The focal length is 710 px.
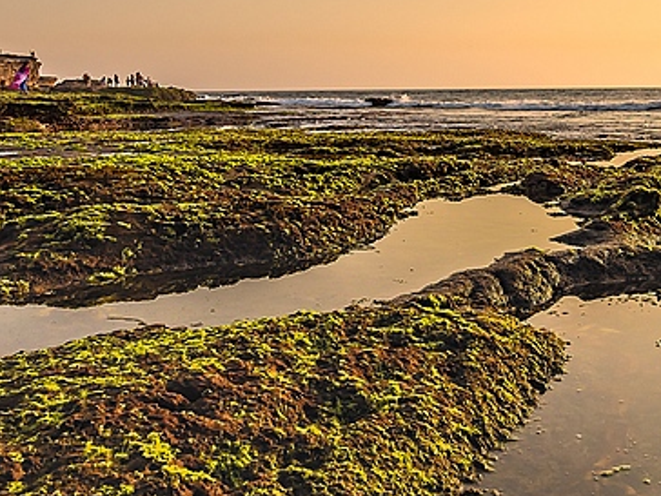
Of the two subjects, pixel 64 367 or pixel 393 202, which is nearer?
pixel 64 367

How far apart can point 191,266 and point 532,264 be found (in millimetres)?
5443

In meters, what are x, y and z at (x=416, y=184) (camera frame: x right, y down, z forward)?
(2.47, -1.74, 19.70)

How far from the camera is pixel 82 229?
12.9 meters

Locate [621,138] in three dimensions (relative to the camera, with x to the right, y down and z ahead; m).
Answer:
(15.80, -5.75, 35.92)

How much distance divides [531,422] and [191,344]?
3398 millimetres

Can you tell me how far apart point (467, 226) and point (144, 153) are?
14.0 m

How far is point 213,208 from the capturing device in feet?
46.9

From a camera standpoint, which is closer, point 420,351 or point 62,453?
point 62,453

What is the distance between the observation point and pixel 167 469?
550 cm

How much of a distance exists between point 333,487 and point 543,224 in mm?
10250

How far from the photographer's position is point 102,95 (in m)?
66.5

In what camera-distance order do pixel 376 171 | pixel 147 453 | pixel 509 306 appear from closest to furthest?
pixel 147 453
pixel 509 306
pixel 376 171

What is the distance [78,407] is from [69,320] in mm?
3781

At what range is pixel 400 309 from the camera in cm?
842

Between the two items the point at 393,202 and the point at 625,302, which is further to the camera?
the point at 393,202

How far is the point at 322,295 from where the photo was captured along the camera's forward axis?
10.4m

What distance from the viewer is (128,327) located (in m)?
9.32

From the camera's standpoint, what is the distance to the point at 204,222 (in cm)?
1339

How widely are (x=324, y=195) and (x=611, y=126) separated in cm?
3749

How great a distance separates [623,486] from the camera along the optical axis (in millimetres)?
5213

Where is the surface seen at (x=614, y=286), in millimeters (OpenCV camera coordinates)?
(4208, 625, 10042)

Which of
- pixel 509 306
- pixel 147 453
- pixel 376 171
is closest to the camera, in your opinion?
pixel 147 453
